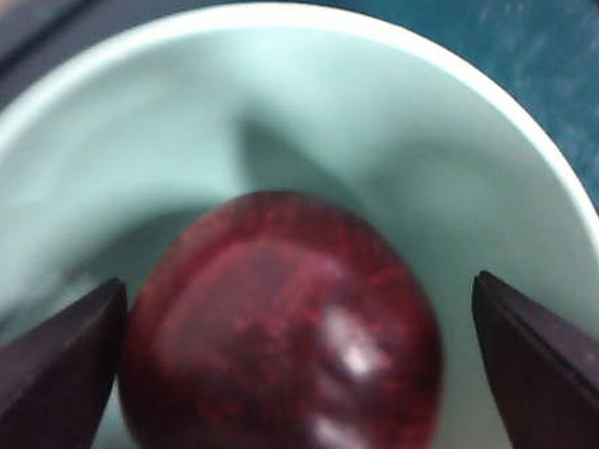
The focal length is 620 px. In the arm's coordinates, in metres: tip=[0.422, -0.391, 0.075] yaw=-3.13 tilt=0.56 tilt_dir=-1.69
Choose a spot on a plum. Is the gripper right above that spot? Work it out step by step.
Plum: pixel (281, 337)
Going straight down, the gripper lands at: (307, 293)
Offset right in the picture ≈ -0.006 m
Offset up in the picture ≈ -0.005 m
Picture right, in the arm's axes = (cos(yaw), sin(yaw)) = (cos(-3.13), sin(-3.13)) = (-1.000, -0.012)
Picture up, in the arm's axes = (-sin(yaw), cos(yaw)) = (0.012, -1.000)
Move = offset right × picture right + offset up × picture up = -0.006 × (-1.000, -0.012) + (-0.005) × (0.012, -1.000) = (0.006, 0.005) m
New position = tip + move = (0.422, -0.391) + (0.006, 0.005) = (0.428, -0.386) m
Distance to move = √(0.006² + 0.005²) = 0.008 m
Lined up (within 0.02 m)? 0.008 < 0.02, so yes
